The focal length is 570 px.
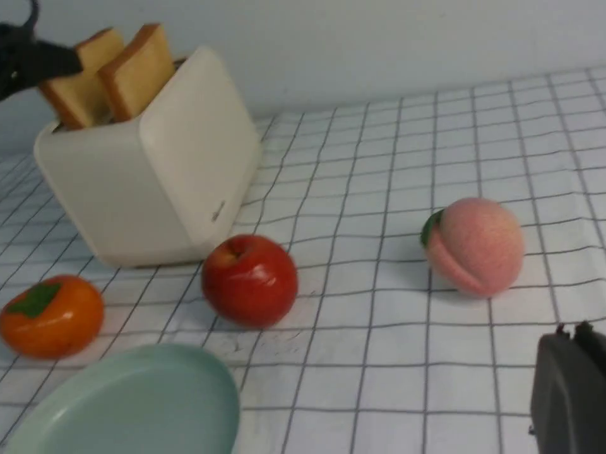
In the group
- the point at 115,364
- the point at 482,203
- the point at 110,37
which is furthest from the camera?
the point at 110,37

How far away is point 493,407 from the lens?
0.374m

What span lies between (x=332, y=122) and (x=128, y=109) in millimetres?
349

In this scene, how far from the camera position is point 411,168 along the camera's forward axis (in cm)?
63.8

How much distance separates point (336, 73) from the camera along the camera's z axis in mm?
795

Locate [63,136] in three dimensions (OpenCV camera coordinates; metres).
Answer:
(-0.201, -0.076, 0.503)

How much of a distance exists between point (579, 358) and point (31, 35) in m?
0.459

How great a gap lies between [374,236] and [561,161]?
0.209 meters

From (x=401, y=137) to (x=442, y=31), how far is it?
152mm

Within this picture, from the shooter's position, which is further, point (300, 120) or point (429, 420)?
point (300, 120)

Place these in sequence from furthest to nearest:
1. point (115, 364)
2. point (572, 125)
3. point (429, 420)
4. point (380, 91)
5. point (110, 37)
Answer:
point (380, 91) > point (572, 125) > point (110, 37) > point (115, 364) > point (429, 420)

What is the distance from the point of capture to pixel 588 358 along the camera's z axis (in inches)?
3.67

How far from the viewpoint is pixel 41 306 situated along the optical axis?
0.508 meters

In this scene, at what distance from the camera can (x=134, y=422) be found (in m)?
0.448

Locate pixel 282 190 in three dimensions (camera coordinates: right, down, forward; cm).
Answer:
(-2.4, -4.3, 67.6)

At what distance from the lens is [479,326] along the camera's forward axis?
432 millimetres

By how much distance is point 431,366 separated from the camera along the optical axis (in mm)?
414

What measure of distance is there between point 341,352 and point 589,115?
40.4 centimetres

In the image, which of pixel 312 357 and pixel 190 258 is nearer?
pixel 312 357

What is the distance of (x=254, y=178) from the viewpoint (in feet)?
2.370

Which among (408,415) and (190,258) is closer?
(408,415)

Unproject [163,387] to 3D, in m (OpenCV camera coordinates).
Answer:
(-0.111, 0.129, 0.468)

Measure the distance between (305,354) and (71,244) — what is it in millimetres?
377
